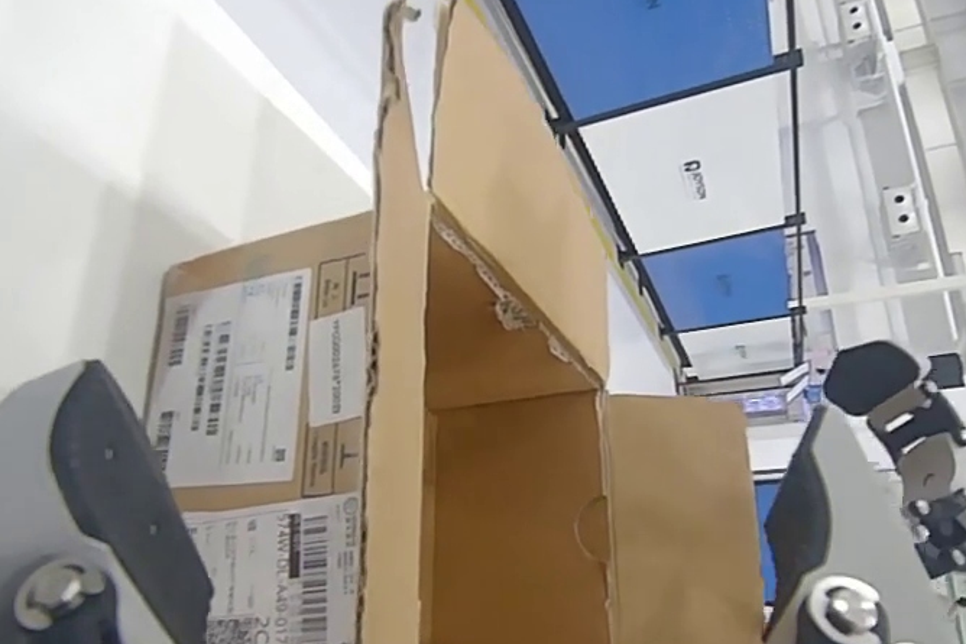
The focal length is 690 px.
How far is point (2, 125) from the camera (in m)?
0.293
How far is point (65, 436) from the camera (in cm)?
9.0
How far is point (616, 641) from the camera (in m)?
0.482
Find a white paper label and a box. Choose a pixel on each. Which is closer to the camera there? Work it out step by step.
White paper label: pixel (229, 366), depth ≈ 32.5 cm
Box: pixel (447, 541), depth ≈ 57.5 cm
Depths: 32.5 < 57.5
Closer: white paper label
